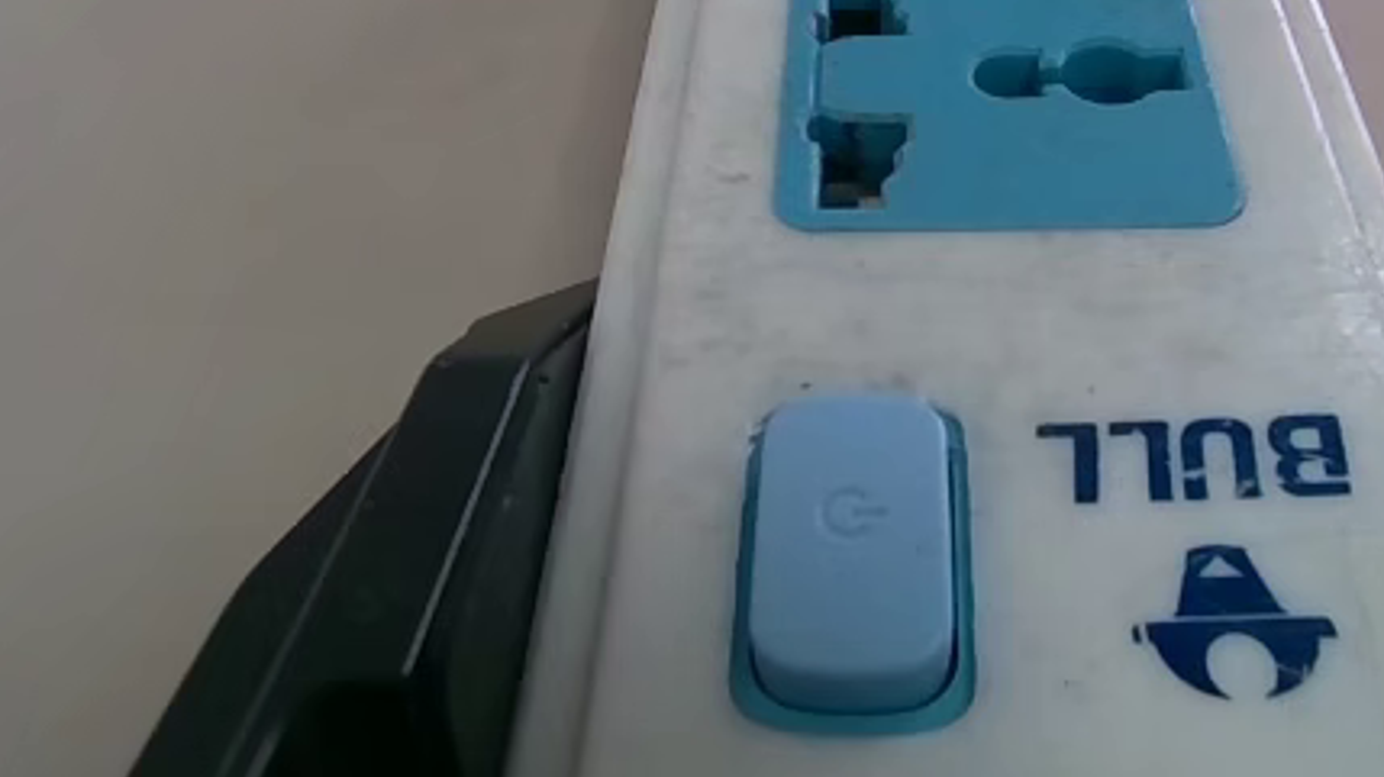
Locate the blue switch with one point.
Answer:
(x=853, y=562)
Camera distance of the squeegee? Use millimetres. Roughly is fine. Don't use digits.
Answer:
not in this picture
